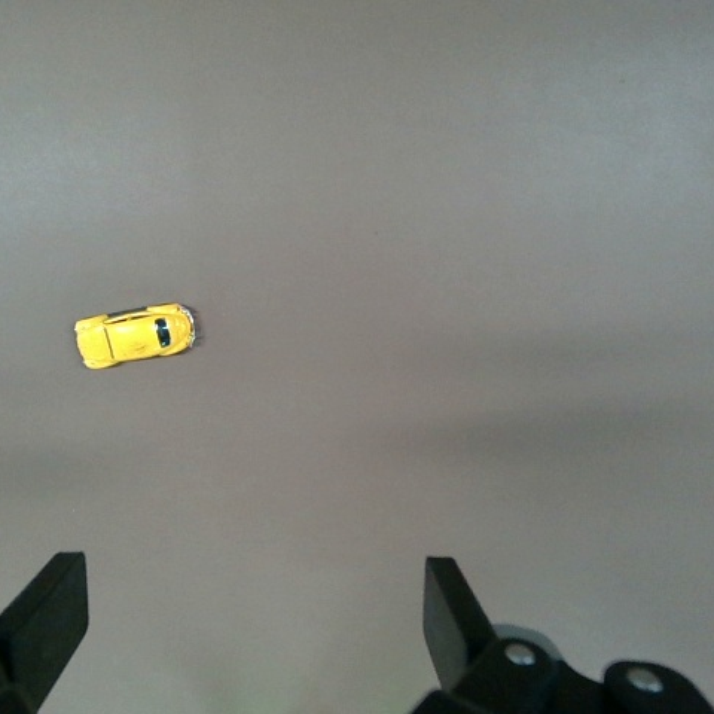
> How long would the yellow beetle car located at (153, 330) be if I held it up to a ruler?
About 4.2 inches
